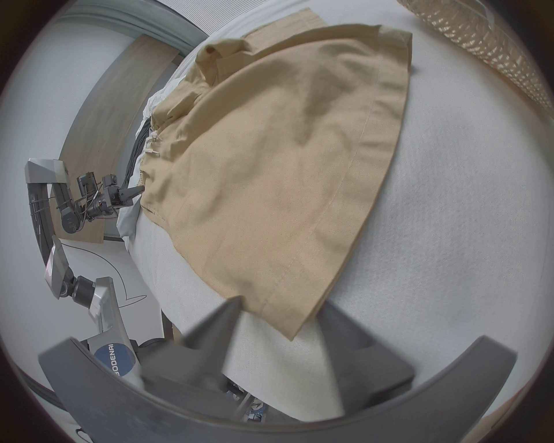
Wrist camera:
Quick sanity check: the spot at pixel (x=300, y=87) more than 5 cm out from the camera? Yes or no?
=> yes
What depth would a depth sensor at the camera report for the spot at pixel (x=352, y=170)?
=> I'd say 7.3 cm.
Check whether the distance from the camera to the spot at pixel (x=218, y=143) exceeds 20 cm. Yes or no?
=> no
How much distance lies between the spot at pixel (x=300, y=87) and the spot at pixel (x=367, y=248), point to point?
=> approx 11.2 cm
